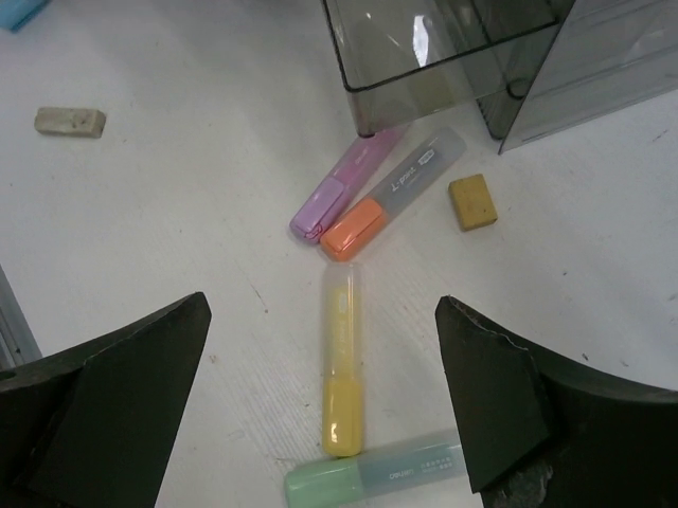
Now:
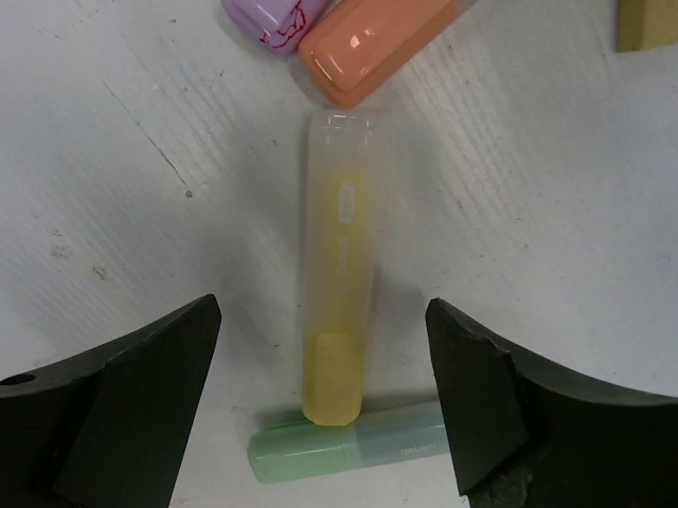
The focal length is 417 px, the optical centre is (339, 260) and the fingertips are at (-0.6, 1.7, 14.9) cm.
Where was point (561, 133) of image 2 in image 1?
[449, 268]
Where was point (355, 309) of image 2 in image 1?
[351, 365]
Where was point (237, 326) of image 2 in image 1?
[282, 392]
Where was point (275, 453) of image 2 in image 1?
[303, 482]
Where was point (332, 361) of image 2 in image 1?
[339, 396]
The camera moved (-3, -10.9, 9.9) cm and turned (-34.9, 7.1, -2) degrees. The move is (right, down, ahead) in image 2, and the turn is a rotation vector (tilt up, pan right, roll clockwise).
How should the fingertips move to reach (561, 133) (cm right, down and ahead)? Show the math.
Same point in image 1: (449, 268)
Lens distortion: small
With the camera's turn undone = (449, 268) rotated by (34.9, -7.1, 2) degrees = (414, -11)
Shift in x = 414 - 561 = -147 px
Pixels from centre = 414 - 339 = 75 px
Depth = (focal length * move right - pixels from centre * move ahead) / shift = (417 * (-3) - 75 * 9.9) / (-147) = (-1251 - 742.5) / (-147) = -1993.5 / (-147) = 13.6 cm
Right of the camera = (x - centre x) * depth / focal length = (561 - 339) * 13.6 / 417 = 7.2 cm
Down from the camera = (y - centre y) * depth / focal length = (133 - 260) * 13.6 / 417 = -4.1 cm
From the fingertips = (right, down, depth) - fingertips = (7.2, -4.1, 13.6) - (-0.6, 1.7, 14.9) = (7.8, -5.8, -1.3) cm
Between the fingers? no
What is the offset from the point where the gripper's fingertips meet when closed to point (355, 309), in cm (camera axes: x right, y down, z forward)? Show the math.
Same point in image 1: (351, 365)
Lens distortion: small
With the camera's turn undone = (351, 365) rotated by (34.9, -7.1, 2) degrees = (298, 101)
Shift in y = 101 - 309 = -208 px
Pixels from centre = 101 - 260 = -159 px
Depth = (focal length * move down - pixels from centre * move ahead) / shift = (417 * (-10.9) - (-159) * 9.9) / (-208) = (-4545.3 - (-1574.1)) / (-208) = -2971.2 / (-208) = 14.3 cm
Right of the camera = (x - centre x) * depth / focal length = (355 - 339) * 14.3 / 417 = 0.5 cm
Down from the camera = (y - centre y) * depth / focal length = (309 - 260) * 14.3 / 417 = 1.7 cm
From the fingertips = (right, down, depth) - fingertips = (0.5, 1.7, 14.3) - (-0.6, 1.7, 14.9) = (1.1, 0.0, -0.6) cm
Between the fingers? yes
